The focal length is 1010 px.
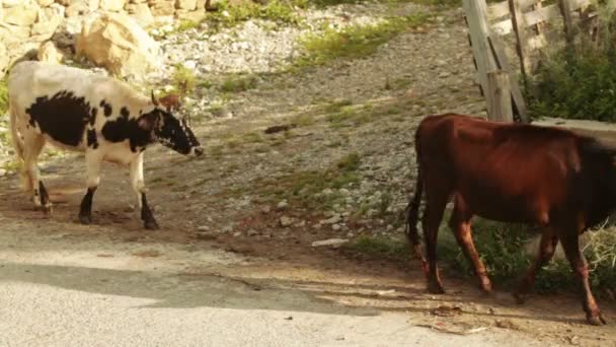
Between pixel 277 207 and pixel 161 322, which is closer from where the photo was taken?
pixel 161 322

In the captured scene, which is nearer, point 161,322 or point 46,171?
point 161,322

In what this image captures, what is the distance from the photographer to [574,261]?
7465 mm

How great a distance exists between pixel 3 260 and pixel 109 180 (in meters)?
3.45

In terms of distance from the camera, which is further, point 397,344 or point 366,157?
point 366,157

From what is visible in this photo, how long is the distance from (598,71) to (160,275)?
472 cm

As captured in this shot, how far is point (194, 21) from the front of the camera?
19078mm

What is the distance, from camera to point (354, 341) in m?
6.98

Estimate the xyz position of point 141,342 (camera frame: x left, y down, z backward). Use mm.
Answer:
(1145, 1159, -6969)

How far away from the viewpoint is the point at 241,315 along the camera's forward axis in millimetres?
7500

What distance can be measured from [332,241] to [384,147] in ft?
8.80

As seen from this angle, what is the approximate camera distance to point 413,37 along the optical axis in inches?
732

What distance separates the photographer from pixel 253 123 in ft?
47.6

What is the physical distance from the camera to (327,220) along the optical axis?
1002 cm

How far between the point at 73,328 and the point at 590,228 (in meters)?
4.05

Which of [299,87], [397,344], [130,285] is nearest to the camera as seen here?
[397,344]

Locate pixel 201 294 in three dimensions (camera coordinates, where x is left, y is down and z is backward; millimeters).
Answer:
(841, 952, -7977)

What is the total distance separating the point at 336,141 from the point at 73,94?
11.6ft

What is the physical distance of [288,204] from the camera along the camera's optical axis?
10.6 m

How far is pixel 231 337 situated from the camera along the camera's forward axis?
7.05 metres

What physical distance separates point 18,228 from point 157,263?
6.61 feet

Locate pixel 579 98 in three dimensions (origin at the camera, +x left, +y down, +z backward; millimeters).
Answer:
(-2644, -726, -9891)

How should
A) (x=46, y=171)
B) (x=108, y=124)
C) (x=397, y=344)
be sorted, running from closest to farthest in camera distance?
(x=397, y=344) < (x=108, y=124) < (x=46, y=171)
